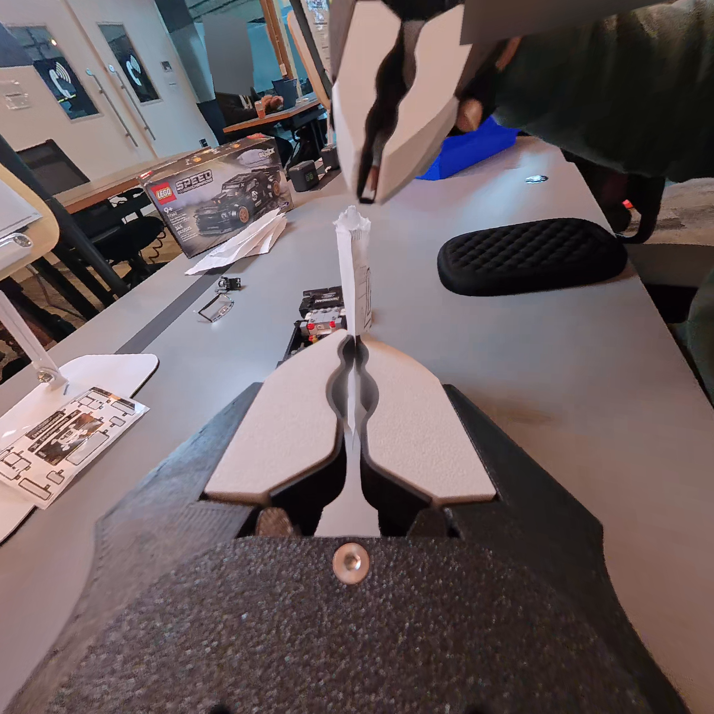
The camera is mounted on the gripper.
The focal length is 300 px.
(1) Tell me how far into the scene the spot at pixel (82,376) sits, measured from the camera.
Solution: Approx. 37.8 cm
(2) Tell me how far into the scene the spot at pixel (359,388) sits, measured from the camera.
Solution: Approx. 14.3 cm
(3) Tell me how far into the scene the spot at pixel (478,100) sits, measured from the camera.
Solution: Approx. 15.6 cm
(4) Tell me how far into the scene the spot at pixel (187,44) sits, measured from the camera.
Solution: Approx. 470.5 cm
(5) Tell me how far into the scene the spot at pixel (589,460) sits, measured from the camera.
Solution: Approx. 18.9 cm
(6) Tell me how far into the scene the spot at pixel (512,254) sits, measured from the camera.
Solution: Approx. 33.5 cm
